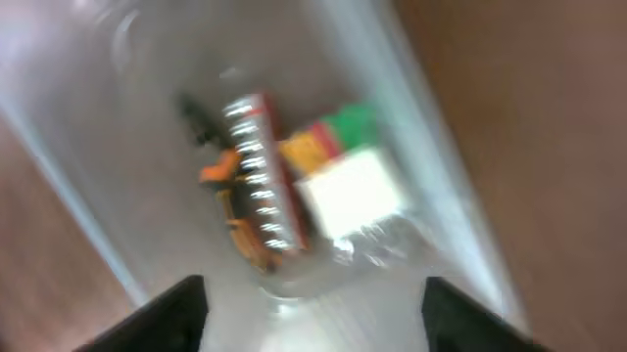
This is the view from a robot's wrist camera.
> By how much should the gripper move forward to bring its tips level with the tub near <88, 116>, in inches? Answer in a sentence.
In the gripper's forward direction, the gap from the tips to the tub near <88, 116> measures 7.6 inches.
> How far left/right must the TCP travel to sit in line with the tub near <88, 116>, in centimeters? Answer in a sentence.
The horizontal offset in the image from the tool tip to the tub near <88, 116> is 19.1 centimeters to the left.
